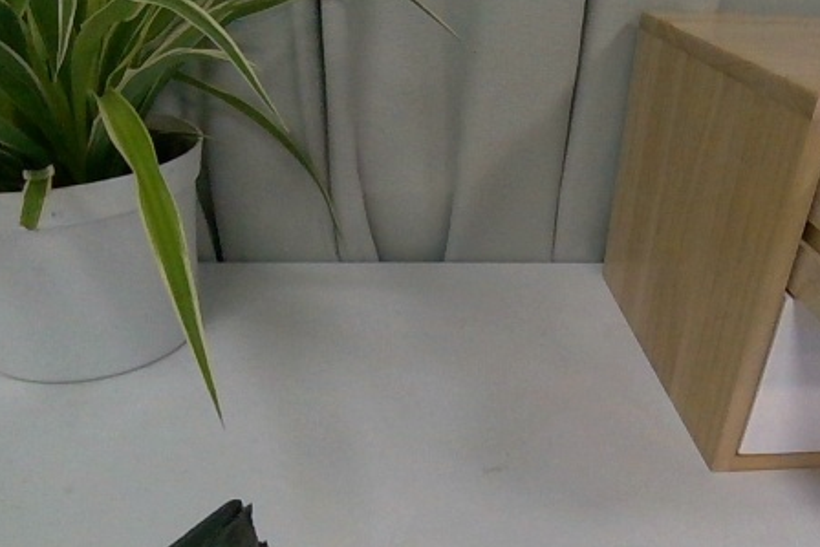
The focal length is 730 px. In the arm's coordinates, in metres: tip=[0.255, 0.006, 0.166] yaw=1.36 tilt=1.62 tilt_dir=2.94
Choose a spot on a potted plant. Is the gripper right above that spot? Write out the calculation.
Potted plant: pixel (52, 275)
Spot straight below the gripper: below the image
Error right in the image ≈ -0.253 m
Error up in the image ≈ 0.314 m
Image right, in the arm's axes = (cos(yaw), sin(yaw)) = (cos(1.36), sin(1.36)) = (0.209, 0.978)
Image up, in the arm's axes = (-sin(yaw), cos(yaw)) = (-0.978, 0.209)
Move = error right * image right + error up * image up = -0.253 * (0.209, 0.978) + 0.314 * (-0.978, 0.209) = (-0.360, -0.182) m
Goal = tip + move = (0.255, 0.006) + (-0.360, -0.182) = (-0.105, -0.176) m
Length of the move = sqrt((-0.360)^2 + (-0.182)^2) = 0.403 m
Lined up (within 0.02 m)? 0.403 >= 0.02, so no
